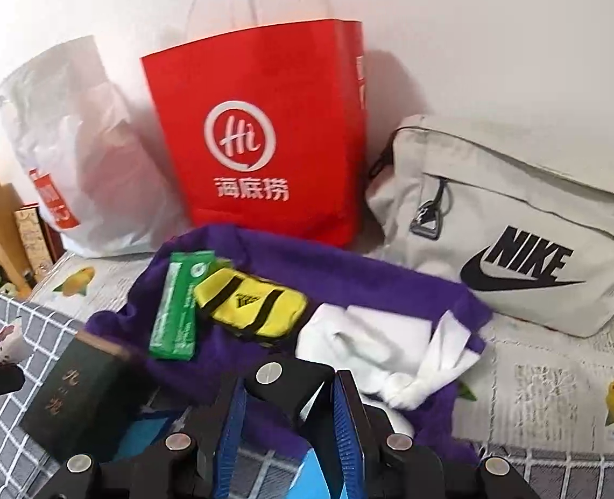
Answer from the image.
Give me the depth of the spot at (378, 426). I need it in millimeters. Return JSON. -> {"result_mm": 84}
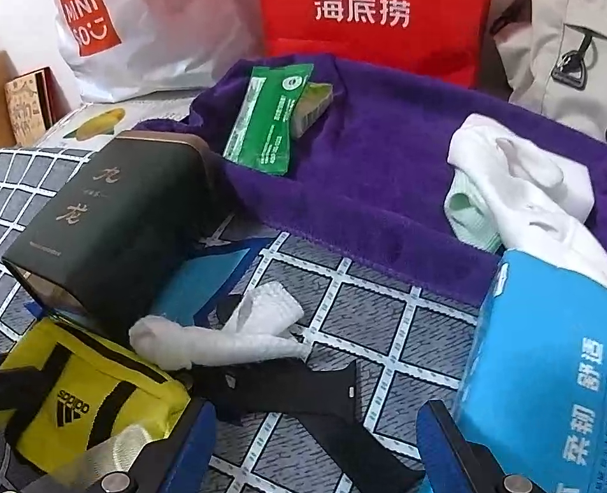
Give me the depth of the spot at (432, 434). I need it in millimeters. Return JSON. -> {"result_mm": 96}
